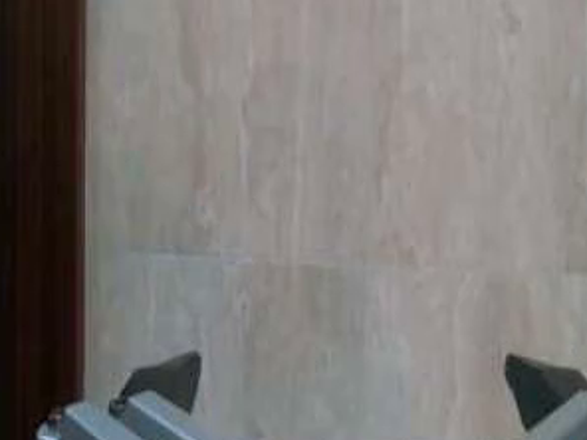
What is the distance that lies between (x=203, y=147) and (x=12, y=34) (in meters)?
0.170

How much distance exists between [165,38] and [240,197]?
119mm

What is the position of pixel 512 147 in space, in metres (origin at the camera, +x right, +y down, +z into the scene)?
(0.191, -0.047, 0.543)

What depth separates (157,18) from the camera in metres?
0.537

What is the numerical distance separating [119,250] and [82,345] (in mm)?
68

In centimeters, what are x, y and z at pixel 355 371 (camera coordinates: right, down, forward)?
(5.6, 9.8, 56.3)

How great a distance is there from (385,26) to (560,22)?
5.95 inches

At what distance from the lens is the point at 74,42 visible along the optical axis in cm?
51.9

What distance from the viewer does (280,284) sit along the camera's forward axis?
55.7cm

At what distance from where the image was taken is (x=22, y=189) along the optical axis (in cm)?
53.5

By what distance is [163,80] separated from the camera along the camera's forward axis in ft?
1.777

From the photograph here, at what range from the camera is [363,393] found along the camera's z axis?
1.853 feet

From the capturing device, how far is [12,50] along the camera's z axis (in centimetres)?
53.0

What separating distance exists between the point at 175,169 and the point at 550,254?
33.0 centimetres

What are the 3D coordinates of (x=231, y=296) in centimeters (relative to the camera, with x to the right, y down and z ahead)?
(-5.2, 4.8, 55.8)

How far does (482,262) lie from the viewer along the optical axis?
1.814 ft

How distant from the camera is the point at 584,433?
5.81 inches

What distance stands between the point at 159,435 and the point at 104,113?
0.426 metres
